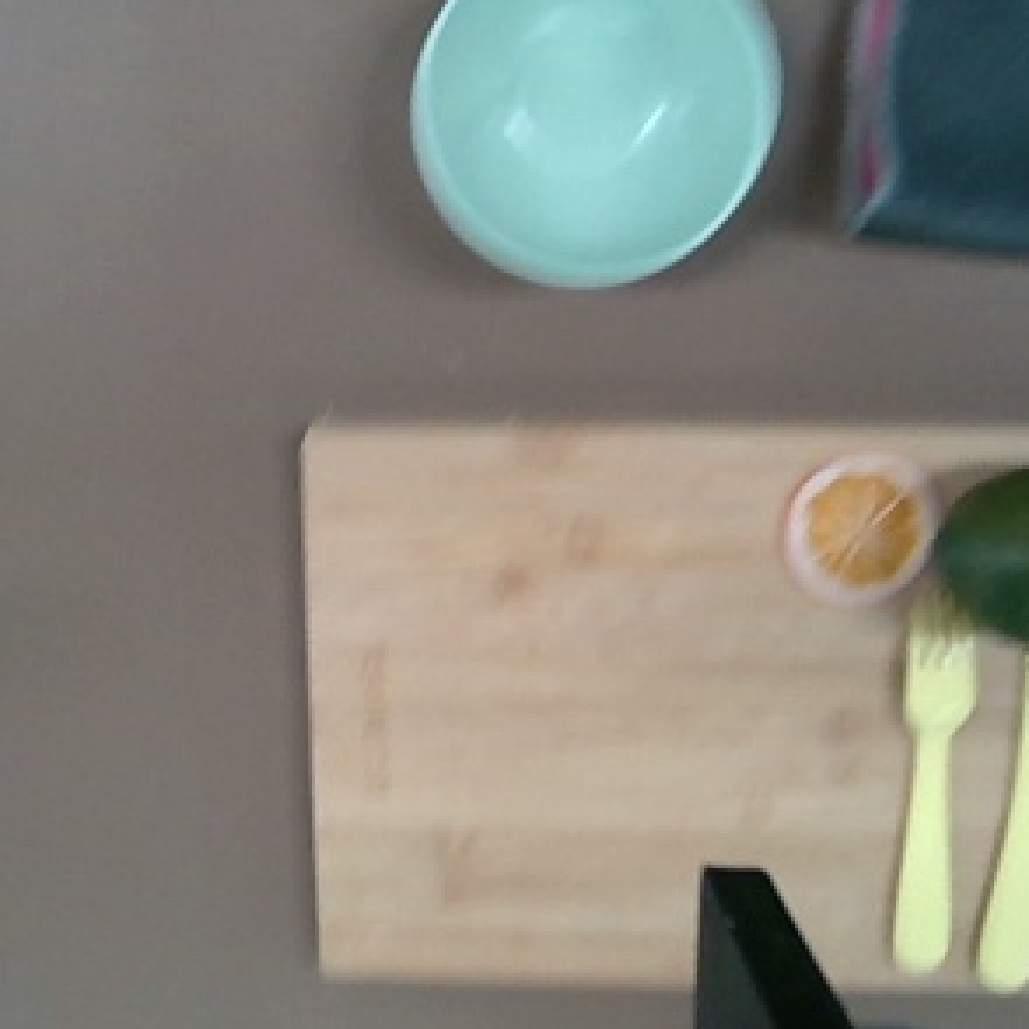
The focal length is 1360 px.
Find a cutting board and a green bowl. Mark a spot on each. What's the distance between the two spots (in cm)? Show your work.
Cutting board: pixel (582, 698), depth ≈ 54.1 cm
Green bowl: pixel (596, 75), depth ≈ 49.1 cm
Offset in the image plane ≈ 23.7 cm
Depth offset = 54.1 - 49.1 = 5.0 cm
Straight-line distance = sqrt(offset in the image plane^2 + depth offset^2) = sqrt(23.7^2 + 5.0^2) = 24.2 cm
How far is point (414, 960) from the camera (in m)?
0.572
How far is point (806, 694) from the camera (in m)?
0.534
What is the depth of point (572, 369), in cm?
52.9
